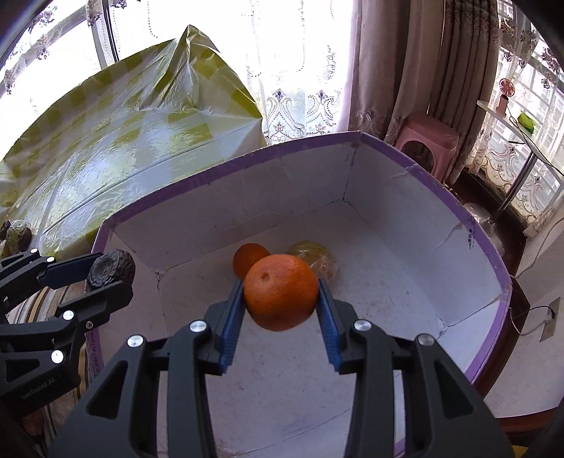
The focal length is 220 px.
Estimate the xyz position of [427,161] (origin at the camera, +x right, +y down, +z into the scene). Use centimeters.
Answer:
(98.0, -47.3, 115.7)

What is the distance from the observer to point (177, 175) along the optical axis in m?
0.193

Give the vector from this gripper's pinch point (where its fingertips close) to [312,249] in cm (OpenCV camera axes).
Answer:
(3.2, -1.7, 10.3)

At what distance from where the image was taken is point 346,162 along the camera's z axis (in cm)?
25.3

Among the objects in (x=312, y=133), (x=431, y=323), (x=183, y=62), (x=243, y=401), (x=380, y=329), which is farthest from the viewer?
(x=312, y=133)

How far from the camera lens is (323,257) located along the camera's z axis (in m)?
0.227

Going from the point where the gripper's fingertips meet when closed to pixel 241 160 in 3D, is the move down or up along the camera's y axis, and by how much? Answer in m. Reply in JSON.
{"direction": "up", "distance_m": 0.104}

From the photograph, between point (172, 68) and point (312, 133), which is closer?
point (172, 68)

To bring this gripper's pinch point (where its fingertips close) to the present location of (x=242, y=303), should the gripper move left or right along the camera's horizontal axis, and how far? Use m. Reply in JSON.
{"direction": "left", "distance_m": 0.021}

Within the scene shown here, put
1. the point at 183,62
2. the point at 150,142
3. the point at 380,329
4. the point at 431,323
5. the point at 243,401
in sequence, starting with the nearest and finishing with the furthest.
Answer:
1. the point at 380,329
2. the point at 243,401
3. the point at 431,323
4. the point at 150,142
5. the point at 183,62

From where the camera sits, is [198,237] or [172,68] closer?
[198,237]

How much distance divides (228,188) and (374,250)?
191 mm

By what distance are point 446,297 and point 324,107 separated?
1020mm

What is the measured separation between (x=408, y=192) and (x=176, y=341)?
24.3cm

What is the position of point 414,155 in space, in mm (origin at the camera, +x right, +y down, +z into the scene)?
(835, -480, 1114)

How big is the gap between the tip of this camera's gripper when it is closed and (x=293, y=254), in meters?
0.106

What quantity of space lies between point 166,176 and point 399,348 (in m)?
0.231

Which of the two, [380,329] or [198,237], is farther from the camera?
[198,237]

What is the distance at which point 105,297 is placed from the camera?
0.297 ft

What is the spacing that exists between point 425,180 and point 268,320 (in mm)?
200

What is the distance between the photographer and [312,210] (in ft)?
0.985

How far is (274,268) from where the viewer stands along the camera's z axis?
0.341 feet

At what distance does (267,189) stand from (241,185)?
1.26 inches

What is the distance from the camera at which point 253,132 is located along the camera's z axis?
226mm

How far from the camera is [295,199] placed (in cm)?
27.0

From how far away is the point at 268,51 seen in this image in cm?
62.4

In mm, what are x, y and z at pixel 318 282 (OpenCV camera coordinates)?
(19, 25, 107)
